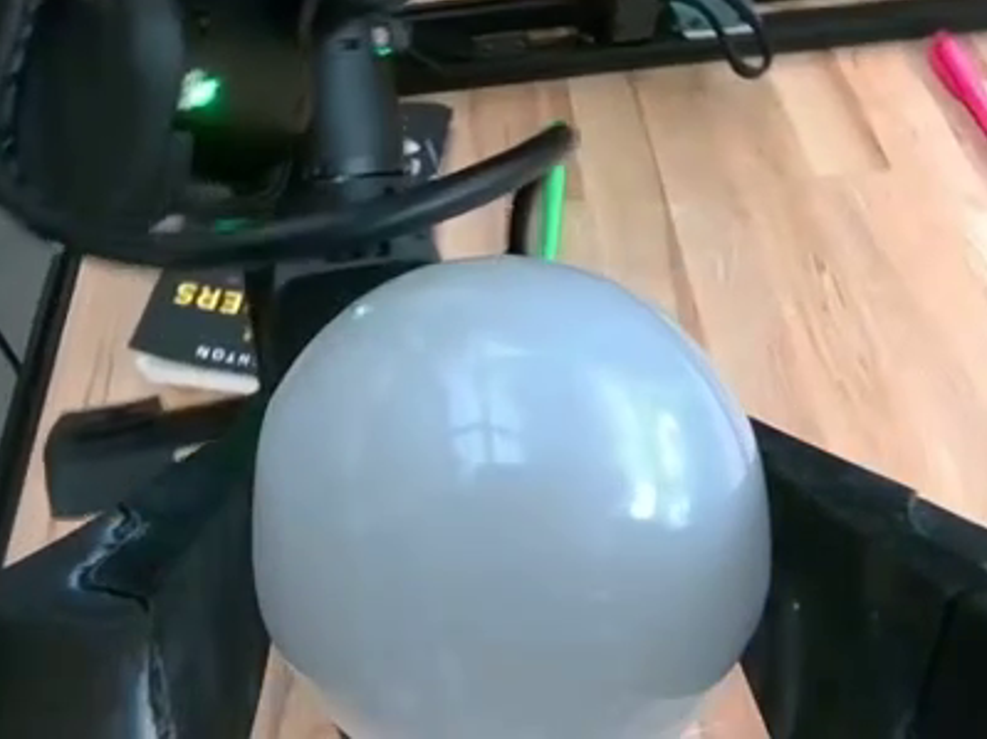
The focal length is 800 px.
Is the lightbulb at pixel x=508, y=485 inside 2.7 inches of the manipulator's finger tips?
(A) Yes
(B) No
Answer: A
